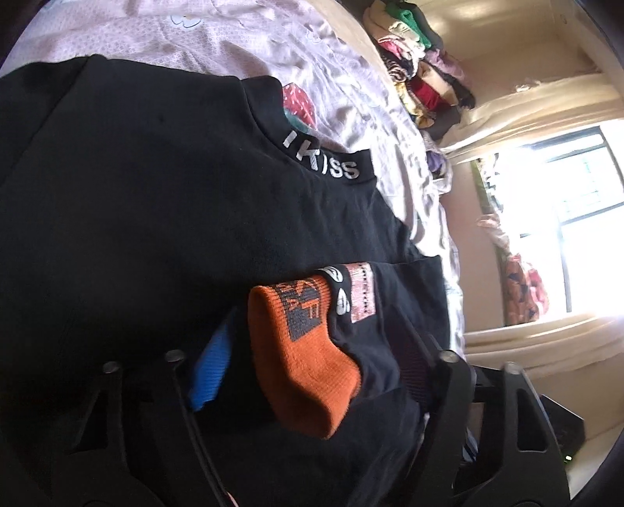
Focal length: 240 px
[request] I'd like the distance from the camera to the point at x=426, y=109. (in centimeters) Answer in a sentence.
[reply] That's 137.9 centimeters.
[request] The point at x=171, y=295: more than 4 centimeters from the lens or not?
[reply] yes
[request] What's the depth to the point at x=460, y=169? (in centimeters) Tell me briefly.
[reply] Around 153.6 centimeters.
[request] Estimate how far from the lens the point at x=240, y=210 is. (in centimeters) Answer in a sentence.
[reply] The depth is 11.9 centimeters.
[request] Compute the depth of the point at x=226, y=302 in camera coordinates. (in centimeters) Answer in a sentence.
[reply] It's about 10.5 centimeters away.
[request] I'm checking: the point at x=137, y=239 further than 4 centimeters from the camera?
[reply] yes
